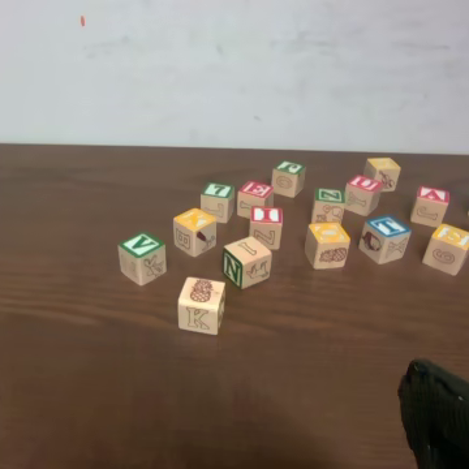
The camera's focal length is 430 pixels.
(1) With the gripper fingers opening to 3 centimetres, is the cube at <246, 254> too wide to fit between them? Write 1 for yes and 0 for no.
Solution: 1
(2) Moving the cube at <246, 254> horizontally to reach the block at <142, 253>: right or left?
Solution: Left.
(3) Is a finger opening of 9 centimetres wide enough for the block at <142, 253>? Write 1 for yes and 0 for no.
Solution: 1
